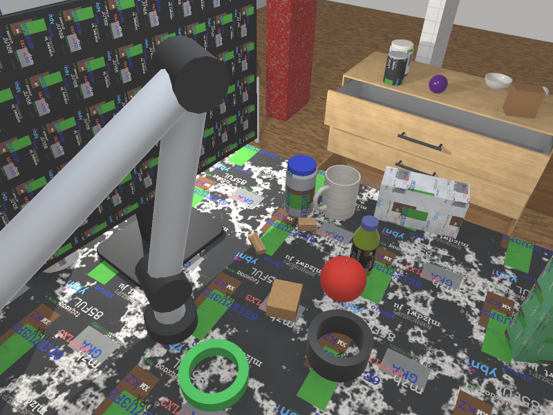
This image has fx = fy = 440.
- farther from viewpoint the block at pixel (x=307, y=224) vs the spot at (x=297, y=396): block at pixel (x=307, y=224)
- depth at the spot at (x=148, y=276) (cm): 66.0
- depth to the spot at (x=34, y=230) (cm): 42.4
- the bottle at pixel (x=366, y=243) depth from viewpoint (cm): 79.4
